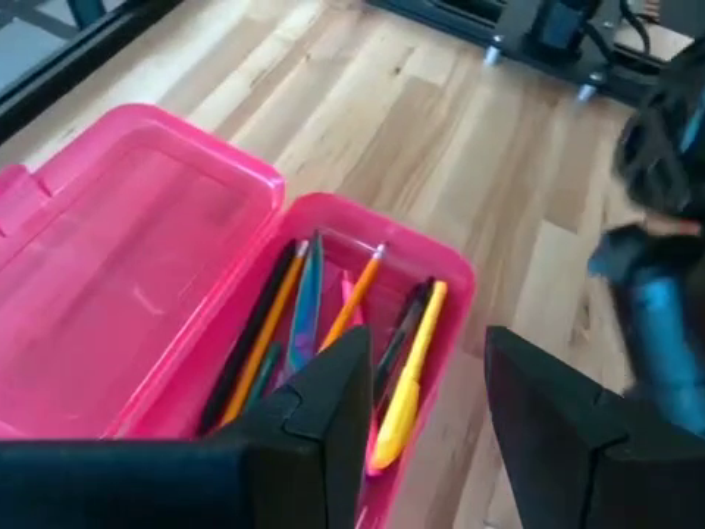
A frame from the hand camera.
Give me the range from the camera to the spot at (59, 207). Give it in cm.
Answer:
33.9cm.
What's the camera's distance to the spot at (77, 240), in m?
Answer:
0.347m.
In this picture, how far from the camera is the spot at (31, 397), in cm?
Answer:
29.0cm.
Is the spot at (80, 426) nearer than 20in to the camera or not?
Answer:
Yep.
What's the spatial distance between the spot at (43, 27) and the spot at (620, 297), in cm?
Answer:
218.4cm.
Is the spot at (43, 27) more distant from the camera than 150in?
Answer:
Nope.
